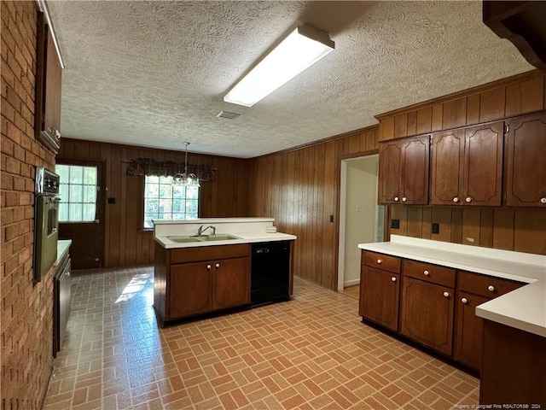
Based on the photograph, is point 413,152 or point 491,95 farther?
point 413,152

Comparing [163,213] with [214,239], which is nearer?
[214,239]

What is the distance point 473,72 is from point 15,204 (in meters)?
3.06

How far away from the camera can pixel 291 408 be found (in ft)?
5.90

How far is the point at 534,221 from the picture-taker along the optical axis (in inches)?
88.0

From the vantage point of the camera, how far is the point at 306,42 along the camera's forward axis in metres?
1.66

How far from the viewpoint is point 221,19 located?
1.55 meters

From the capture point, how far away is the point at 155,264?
11.0 ft

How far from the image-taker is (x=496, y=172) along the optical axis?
7.43 ft

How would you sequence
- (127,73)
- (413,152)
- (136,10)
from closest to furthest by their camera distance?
(136,10), (127,73), (413,152)

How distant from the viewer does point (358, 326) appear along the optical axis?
302 centimetres

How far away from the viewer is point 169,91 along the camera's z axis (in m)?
2.64

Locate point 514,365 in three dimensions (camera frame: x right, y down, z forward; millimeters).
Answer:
(1098, 728, 1208)

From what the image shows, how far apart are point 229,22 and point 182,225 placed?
8.39 ft

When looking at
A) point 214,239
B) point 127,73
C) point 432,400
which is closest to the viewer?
point 432,400

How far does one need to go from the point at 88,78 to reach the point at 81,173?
3.39 m

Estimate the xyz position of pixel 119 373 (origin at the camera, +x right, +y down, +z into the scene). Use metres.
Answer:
(-1.23, 1.34, 2.12)

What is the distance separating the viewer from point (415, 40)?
1719 mm

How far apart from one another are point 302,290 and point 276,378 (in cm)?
220

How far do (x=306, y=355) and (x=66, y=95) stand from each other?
139 inches

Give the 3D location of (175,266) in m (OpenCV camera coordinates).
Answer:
(-1.07, 0.68, 2.91)

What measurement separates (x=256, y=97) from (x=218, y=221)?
1.83 meters

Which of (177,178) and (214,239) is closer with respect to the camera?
(214,239)
